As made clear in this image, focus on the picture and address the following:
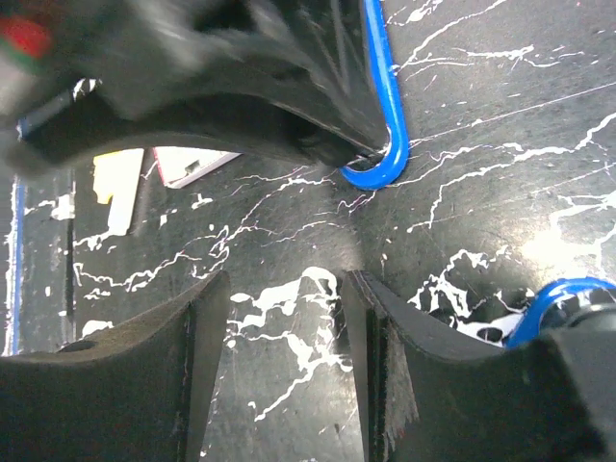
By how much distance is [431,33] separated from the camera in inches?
7.56

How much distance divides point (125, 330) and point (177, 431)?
29 mm

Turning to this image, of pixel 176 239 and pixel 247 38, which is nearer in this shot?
pixel 247 38

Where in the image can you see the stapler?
[390,144]

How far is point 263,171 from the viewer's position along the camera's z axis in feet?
0.74

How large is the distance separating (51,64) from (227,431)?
205 mm

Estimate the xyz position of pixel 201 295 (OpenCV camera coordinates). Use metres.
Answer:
(-0.032, 0.018, 0.113)

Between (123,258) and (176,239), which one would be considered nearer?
(176,239)

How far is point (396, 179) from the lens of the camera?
0.19 m

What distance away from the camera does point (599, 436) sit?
0.03m

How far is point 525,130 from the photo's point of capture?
16.7cm

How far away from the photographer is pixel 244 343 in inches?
8.51

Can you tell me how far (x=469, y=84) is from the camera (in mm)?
180

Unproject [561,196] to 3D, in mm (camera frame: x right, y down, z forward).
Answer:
(107, -16, 158)

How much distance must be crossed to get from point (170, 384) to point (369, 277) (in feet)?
0.23

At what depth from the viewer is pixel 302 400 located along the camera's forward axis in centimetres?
19.6

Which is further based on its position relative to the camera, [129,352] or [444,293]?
[444,293]

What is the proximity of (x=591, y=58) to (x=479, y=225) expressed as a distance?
8.4 cm
